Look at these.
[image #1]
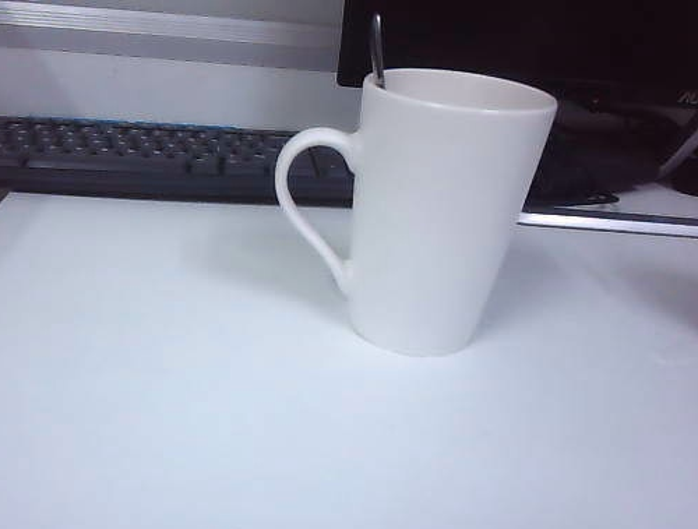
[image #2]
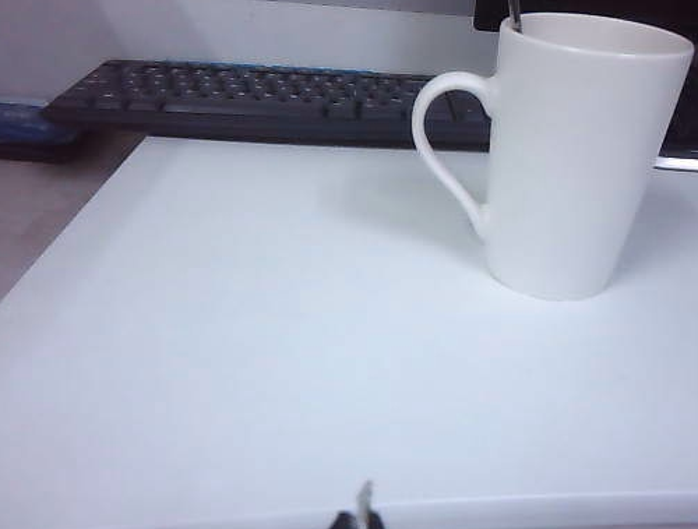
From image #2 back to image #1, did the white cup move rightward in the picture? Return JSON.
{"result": "no"}
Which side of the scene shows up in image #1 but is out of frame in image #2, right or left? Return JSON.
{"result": "right"}
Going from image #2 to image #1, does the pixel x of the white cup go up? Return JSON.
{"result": "no"}
